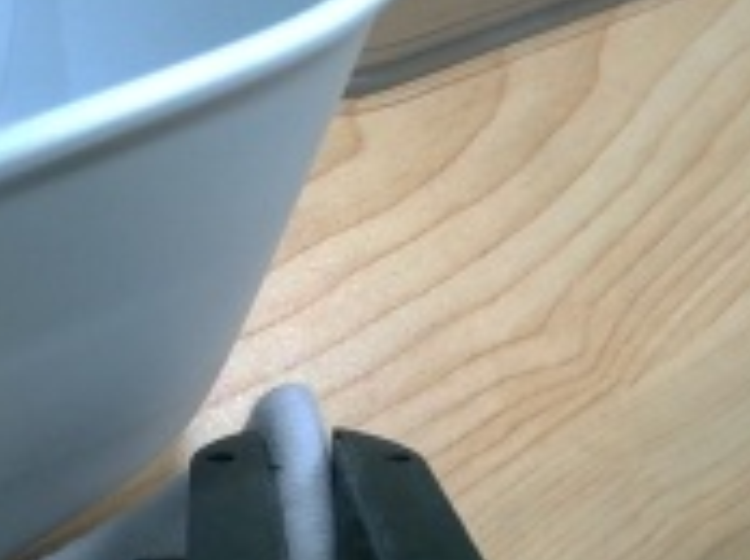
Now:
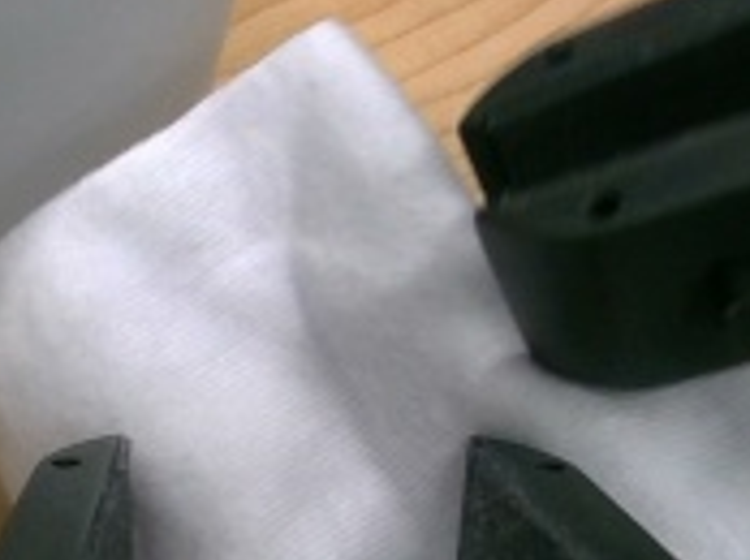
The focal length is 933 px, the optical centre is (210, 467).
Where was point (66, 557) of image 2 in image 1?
on the gripper
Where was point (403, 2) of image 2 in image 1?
[415, 196]
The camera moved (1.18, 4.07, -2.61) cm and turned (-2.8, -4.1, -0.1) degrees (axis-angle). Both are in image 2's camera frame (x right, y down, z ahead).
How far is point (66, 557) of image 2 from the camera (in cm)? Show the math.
In image 1: it moves with the camera, so can't triangulate
Depth ≈ 7.5 cm
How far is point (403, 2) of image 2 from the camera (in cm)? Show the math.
In image 1: (415, 196)
Lens distortion: small
Corrected for the turn = (415, 196) rotated by (2.8, 4.1, 0.1) degrees = (491, 141)
Disparity in y = 141 − 2 = 139 px
Pixels from centre = 141 − 467 = -326 px
Depth = (focal length × move down − pixels from centre × move ahead) / disparity = (933 × 4.07 − (-326) × (-2.61)) / 139 = (3797.31 − 850.86) / 139 = 2946.45 / 139 = 21.2 cm
